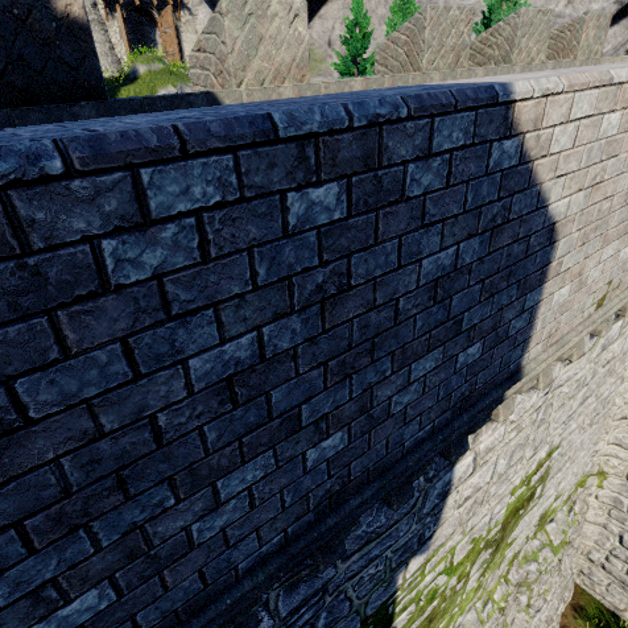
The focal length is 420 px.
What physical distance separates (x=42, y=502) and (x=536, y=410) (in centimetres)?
717

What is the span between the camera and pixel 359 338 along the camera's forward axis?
241cm

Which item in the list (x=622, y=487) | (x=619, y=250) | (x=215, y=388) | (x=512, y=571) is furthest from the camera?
(x=622, y=487)

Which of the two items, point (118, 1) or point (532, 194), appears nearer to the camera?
point (532, 194)

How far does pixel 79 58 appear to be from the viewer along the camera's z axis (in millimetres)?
4603

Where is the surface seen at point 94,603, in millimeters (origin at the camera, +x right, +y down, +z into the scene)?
(-1013, 1336, 1831)

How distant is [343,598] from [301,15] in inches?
299

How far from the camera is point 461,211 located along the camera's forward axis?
262cm

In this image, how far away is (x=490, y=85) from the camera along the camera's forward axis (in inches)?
96.3

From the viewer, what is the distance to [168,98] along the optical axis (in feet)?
16.6

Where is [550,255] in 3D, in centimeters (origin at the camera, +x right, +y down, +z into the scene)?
(201, -49, 372)

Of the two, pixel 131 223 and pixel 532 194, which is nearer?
pixel 131 223

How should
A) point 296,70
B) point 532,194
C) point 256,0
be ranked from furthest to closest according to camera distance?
point 296,70 > point 256,0 > point 532,194

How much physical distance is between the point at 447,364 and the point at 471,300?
516 mm

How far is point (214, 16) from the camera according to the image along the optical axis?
5580 millimetres

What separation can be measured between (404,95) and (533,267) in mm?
2151

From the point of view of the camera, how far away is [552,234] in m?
3.58

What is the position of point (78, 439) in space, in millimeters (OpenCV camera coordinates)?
(-886, 475, 1525)

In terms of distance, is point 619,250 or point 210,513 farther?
point 619,250

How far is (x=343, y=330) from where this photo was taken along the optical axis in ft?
7.54

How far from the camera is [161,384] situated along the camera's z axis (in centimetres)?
168

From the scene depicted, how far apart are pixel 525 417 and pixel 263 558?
5.50 metres

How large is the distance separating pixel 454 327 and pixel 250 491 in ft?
5.96
